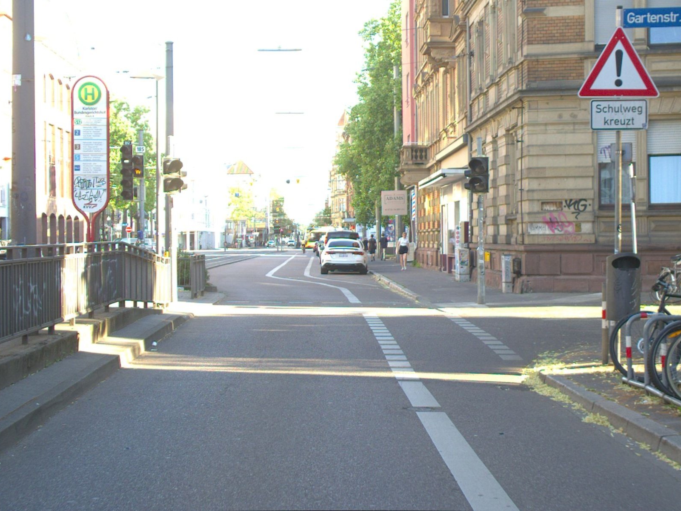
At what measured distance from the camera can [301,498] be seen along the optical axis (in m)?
8.48

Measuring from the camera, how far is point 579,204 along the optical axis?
3400 cm

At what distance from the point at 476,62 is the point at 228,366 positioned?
3285 cm

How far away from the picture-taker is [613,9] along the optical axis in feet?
111

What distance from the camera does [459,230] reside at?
5401cm

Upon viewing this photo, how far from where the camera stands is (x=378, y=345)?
19831 millimetres

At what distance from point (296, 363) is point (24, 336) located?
4599 mm

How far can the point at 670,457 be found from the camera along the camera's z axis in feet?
33.7

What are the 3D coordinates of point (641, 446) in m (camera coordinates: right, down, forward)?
(2.26, 1.42, 10.98)

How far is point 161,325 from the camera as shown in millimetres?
21510

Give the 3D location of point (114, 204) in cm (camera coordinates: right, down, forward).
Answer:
(-325, -73, 2095)

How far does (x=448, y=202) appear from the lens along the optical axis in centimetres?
5929

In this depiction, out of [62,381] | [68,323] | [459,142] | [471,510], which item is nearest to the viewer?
[471,510]

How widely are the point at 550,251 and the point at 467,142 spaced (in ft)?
58.3

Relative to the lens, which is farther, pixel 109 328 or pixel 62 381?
pixel 109 328

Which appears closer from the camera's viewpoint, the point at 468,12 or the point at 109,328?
the point at 109,328

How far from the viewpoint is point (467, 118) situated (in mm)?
51219

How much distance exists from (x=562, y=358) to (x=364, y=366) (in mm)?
2721

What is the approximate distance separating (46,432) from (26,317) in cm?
269

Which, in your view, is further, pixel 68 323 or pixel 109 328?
pixel 109 328

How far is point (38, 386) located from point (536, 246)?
74.0 feet

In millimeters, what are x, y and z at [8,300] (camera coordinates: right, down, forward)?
(-2944, 395, 12929)

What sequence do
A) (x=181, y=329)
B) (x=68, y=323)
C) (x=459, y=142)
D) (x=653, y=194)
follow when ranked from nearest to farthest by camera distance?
(x=68, y=323) → (x=181, y=329) → (x=653, y=194) → (x=459, y=142)
